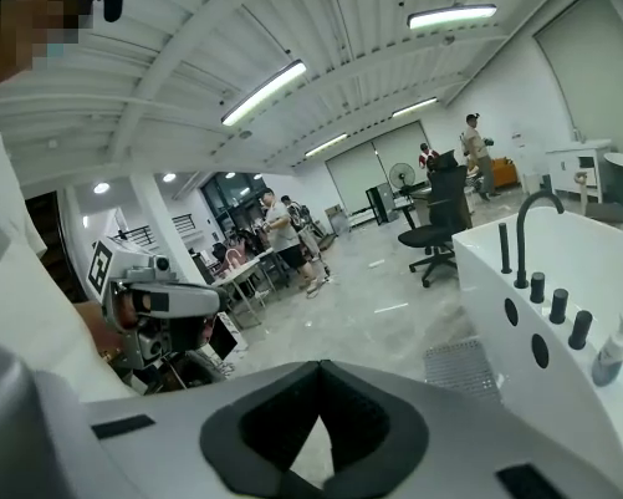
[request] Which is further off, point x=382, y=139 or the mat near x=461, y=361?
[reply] Point x=382, y=139.
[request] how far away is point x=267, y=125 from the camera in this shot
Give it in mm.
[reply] Maybe 3140 mm.
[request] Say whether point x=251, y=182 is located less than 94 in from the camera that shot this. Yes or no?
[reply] no
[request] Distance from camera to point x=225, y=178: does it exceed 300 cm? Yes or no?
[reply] yes
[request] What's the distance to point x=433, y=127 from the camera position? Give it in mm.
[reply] It's 4471 mm away.
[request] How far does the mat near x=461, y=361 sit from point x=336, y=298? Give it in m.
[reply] My estimate is 1.553 m.
